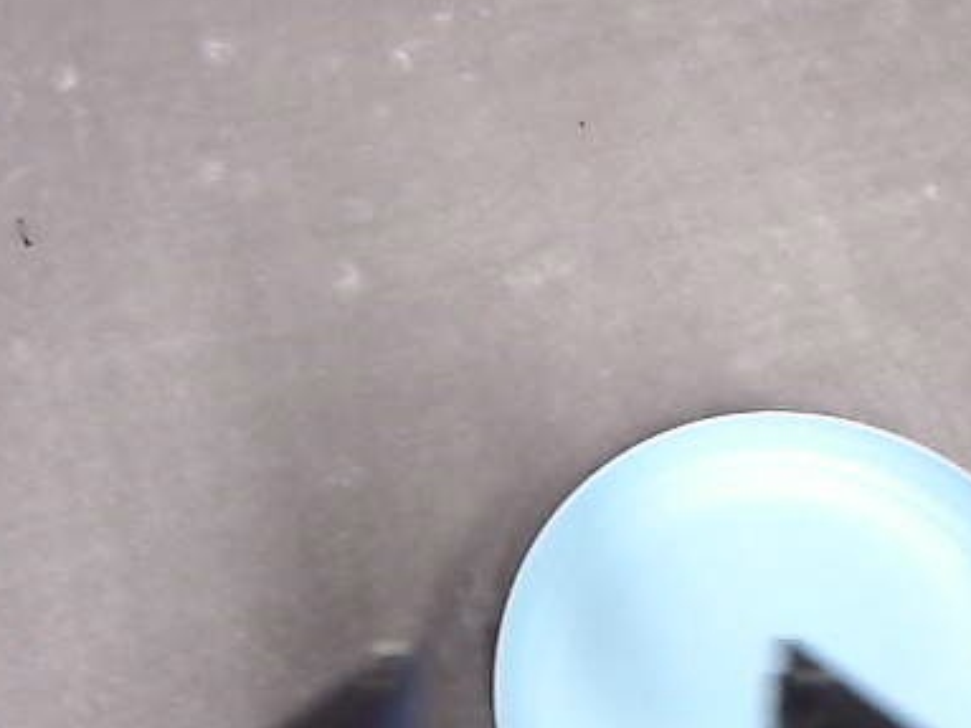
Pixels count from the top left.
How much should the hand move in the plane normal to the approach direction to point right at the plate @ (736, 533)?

Move 5.1 centimeters to the right and 10.2 centimeters down.

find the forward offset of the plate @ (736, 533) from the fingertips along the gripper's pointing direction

Roughly 26.3 centimeters.

